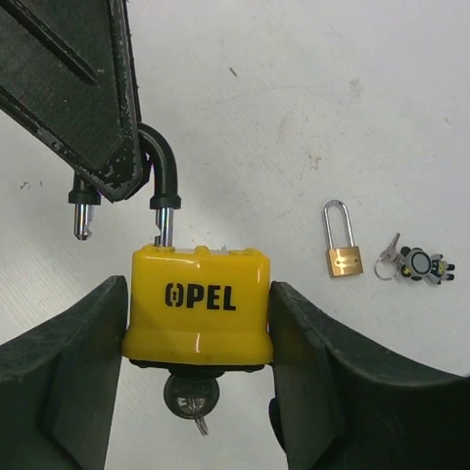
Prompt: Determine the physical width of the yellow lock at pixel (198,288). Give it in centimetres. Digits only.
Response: 4

